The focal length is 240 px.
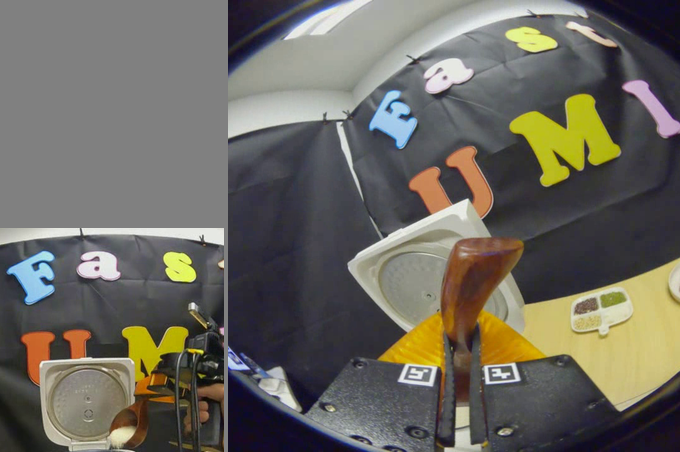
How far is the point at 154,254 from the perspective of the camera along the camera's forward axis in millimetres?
1215

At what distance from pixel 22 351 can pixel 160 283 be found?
0.770m

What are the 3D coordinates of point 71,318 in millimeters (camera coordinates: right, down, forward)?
(-178, -115, 1062)

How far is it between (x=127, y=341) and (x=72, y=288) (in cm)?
38.4

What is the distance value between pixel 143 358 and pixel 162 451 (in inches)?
19.18

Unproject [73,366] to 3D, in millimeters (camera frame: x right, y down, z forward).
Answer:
(-91, 73, 557)

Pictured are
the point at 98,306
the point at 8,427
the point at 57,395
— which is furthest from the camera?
the point at 98,306

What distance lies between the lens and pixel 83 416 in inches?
21.74

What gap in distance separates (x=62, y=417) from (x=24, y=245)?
1.094 metres

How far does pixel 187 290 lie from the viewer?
1.170 m

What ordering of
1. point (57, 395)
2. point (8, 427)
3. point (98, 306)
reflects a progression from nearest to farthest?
point (57, 395) < point (8, 427) < point (98, 306)

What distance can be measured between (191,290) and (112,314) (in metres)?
0.462

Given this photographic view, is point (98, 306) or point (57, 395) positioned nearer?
point (57, 395)

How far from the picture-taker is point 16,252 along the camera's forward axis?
1140 mm

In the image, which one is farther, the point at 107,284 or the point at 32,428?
the point at 107,284

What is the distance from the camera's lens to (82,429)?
1.790ft

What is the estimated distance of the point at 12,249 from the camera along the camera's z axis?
1143mm

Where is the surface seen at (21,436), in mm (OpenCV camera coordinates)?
(-380, 461, 871)

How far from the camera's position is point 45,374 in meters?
0.542

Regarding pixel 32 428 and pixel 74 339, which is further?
pixel 74 339

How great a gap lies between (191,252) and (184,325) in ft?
1.801

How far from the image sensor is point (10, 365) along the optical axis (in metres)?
0.958

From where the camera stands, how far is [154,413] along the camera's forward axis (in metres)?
0.992
